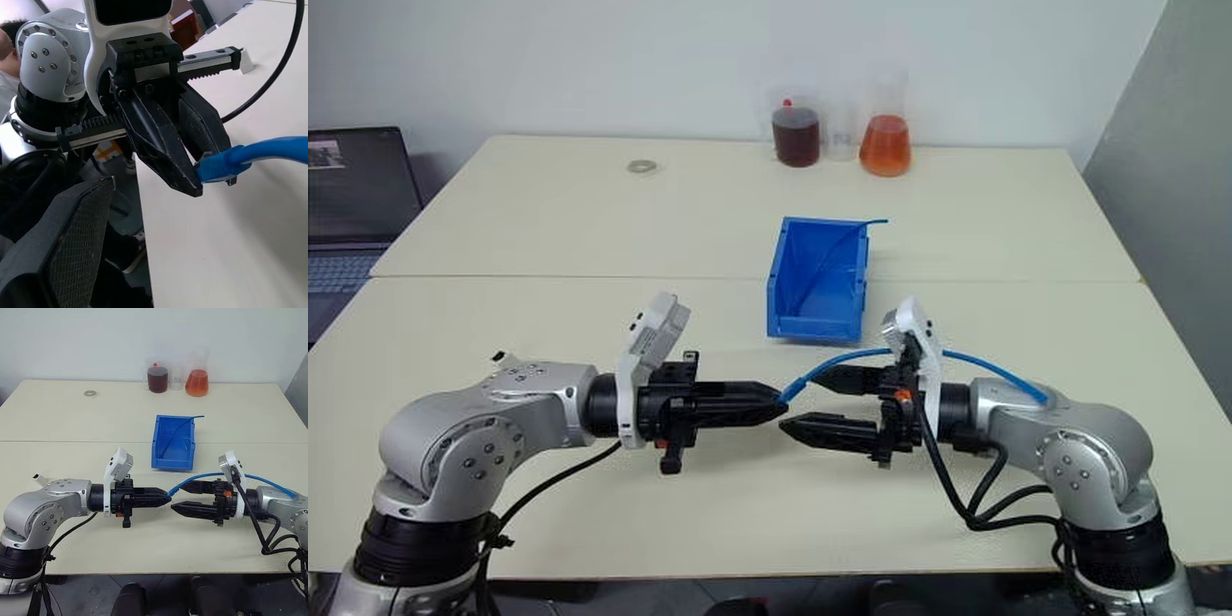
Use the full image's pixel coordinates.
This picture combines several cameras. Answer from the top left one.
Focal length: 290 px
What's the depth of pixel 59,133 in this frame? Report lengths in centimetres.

18.0 centimetres

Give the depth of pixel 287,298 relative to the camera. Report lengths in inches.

7.3 inches

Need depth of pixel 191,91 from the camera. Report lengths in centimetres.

15.4 centimetres

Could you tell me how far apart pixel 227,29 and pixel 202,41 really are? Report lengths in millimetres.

74 millimetres

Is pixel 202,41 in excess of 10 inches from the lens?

Yes

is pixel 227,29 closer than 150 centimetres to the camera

Yes

